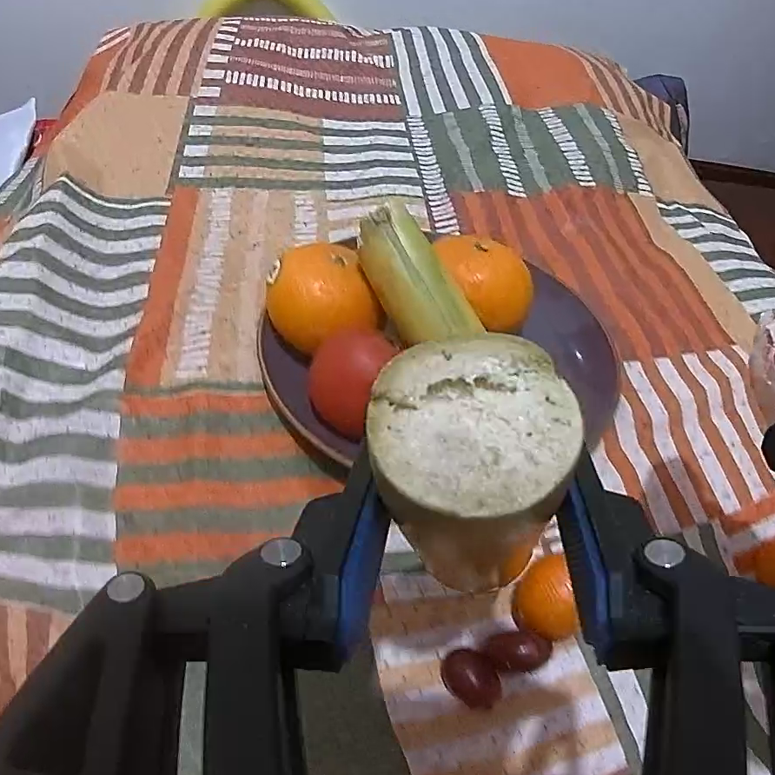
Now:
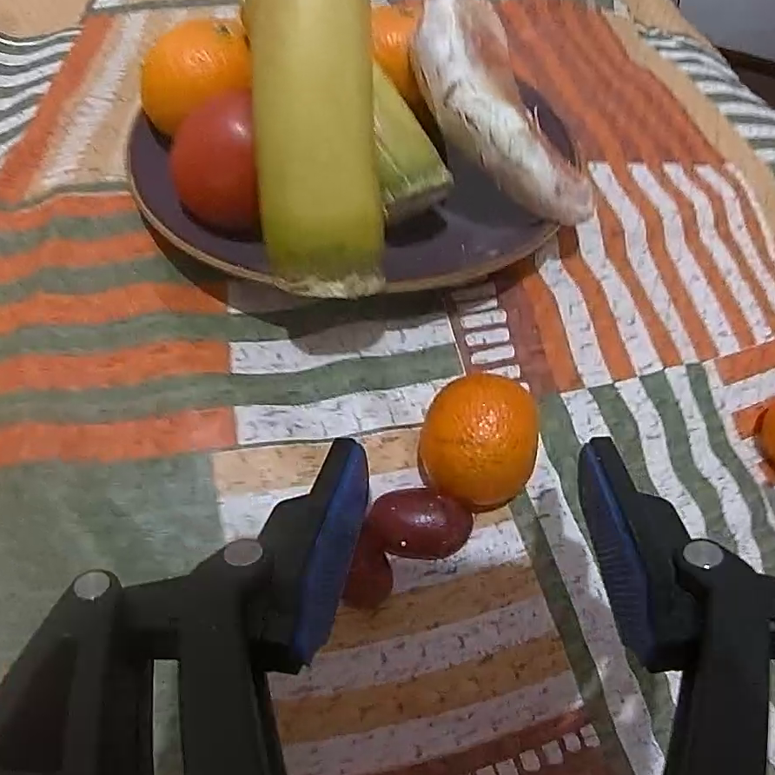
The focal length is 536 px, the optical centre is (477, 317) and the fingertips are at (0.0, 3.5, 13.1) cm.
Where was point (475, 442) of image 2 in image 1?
[556, 600]
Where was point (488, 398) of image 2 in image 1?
[563, 571]
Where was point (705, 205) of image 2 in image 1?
[715, 388]
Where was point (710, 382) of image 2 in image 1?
[716, 536]
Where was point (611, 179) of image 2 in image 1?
[641, 375]
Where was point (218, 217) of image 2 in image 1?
[351, 429]
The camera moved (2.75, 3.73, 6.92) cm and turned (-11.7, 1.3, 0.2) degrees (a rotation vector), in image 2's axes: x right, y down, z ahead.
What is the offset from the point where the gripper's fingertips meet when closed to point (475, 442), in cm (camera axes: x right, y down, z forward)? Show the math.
Same point in image 1: (556, 600)
Lens distortion: too large to triangulate
Depth by eye ≈ 13.5 cm
Right of the camera = (x − centre x) × depth / focal length = (475 − 477) × 13.5 / 536 = -0.1 cm
Down from the camera = (y − centre y) × depth / focal length = (442 − 317) × 13.5 / 536 = 3.1 cm
From the fingertips = (right, down, depth) − fingertips = (-0.1, 3.1, 13.5) − (0.0, 3.5, 13.1) = (-0.1, -0.4, 0.4) cm
Between the fingers? yes
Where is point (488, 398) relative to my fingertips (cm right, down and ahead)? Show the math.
Same point in image 1: (563, 571)
Lens distortion: too large to triangulate
Depth by eye ≈ 14.2 cm
Right of the camera = (x − centre x) × depth / focal length = (488 − 477) × 14.2 / 536 = 0.3 cm
Down from the camera = (y − centre y) × depth / focal length = (398 − 317) × 14.2 / 536 = 2.1 cm
From the fingertips = (right, down, depth) − fingertips = (0.3, 2.1, 14.2) − (0.0, 3.5, 13.1) = (0.3, -1.4, 1.1) cm
Between the fingers? maybe
